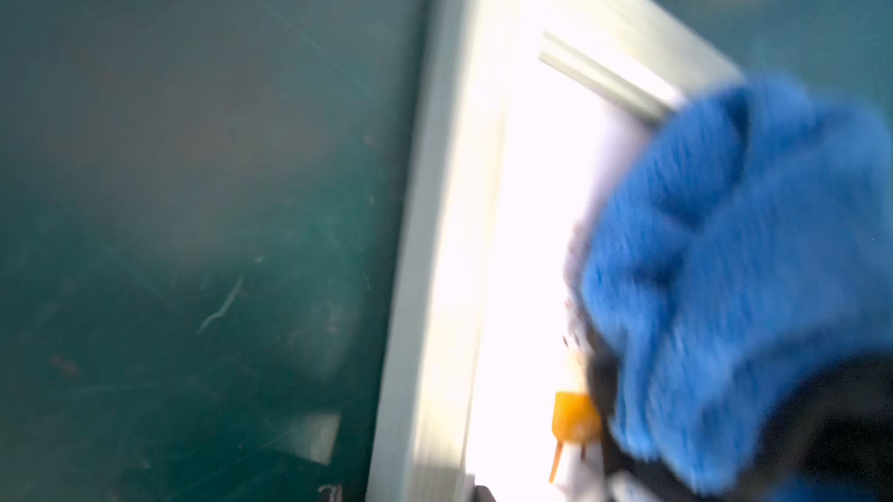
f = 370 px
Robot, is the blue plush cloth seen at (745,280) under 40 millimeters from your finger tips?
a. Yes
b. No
b
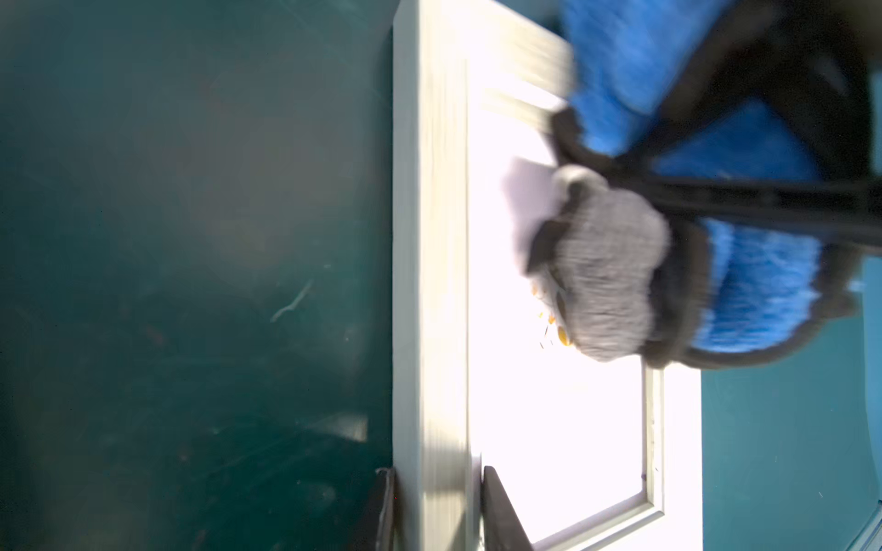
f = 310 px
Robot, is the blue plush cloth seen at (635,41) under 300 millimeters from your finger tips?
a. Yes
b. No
a
